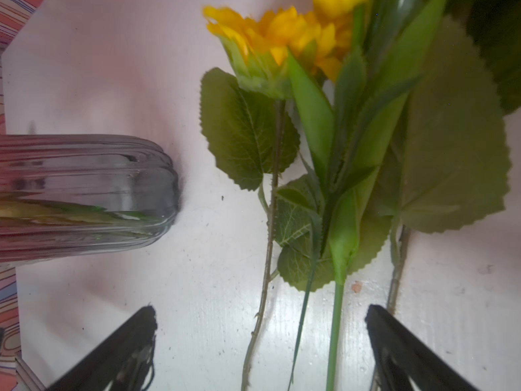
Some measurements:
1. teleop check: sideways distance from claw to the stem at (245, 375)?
left 1.5 centimeters
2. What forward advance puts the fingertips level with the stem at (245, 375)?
around 4.5 centimeters
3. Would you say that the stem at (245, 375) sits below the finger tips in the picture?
yes
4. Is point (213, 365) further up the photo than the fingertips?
no
